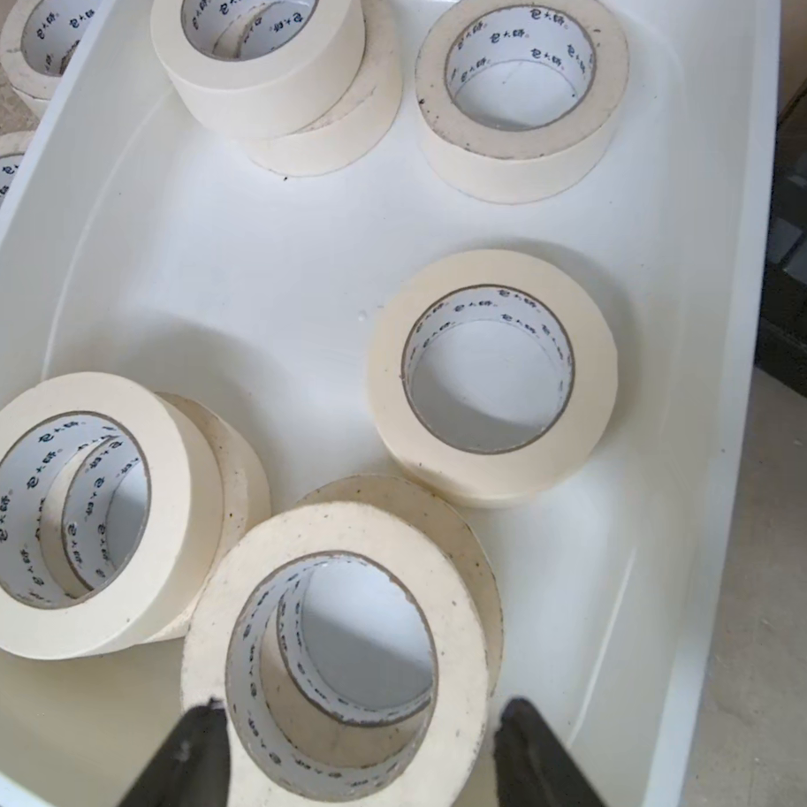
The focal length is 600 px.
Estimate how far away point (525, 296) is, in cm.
29.0
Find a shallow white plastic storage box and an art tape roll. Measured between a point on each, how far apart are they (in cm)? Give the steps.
Shallow white plastic storage box: at (195, 275), depth ≈ 36.7 cm
Art tape roll: at (513, 149), depth ≈ 31.2 cm
Offset across the image ≈ 18.8 cm
Depth offset = 36.7 − 31.2 = 5.5 cm
Straight-line distance = √(offset across the image² + depth offset²) = √(18.8² + 5.5²) = 19.6 cm
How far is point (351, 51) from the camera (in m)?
0.327
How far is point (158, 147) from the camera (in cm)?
36.6
